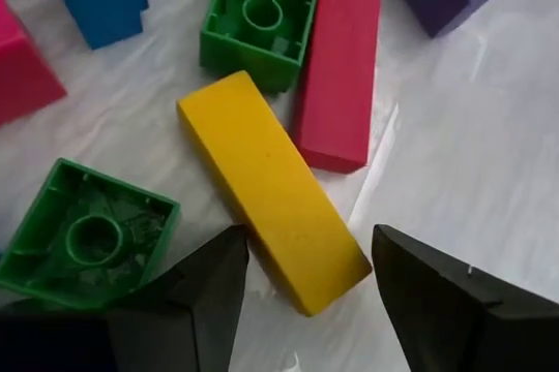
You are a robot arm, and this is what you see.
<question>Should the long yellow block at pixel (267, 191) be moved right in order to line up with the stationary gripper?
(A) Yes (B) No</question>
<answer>A</answer>
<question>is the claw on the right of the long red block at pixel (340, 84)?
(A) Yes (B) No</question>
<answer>B</answer>
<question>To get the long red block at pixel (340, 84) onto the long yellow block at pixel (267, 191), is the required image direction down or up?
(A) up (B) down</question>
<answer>B</answer>
